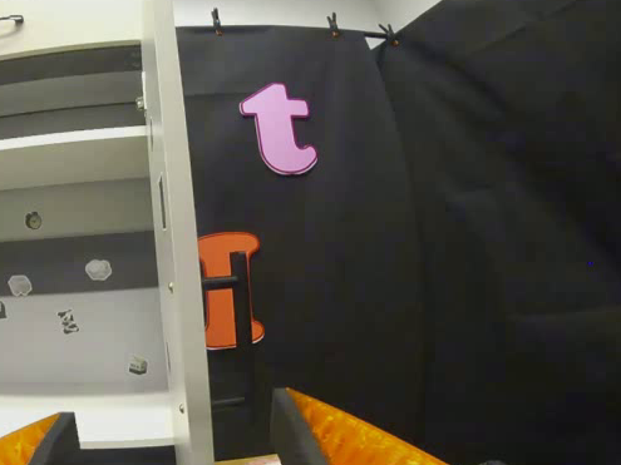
[request] How far does the surface at <254, 416> lie from the point of view of this shot? I need it in metres. Digits only.
[reply] 0.731
[request] closest to cam between the surface at <212, 219> and the surface at <116, 38>?
[reply] surface at <116, 38>
[request] Which is farther away in this picture, the surface at <359, 62> or the surface at <218, 272>?
[reply] surface at <359, 62>
[request] the depth at the surface at <427, 394>? I need it in metres. Digits only.
[reply] 0.920
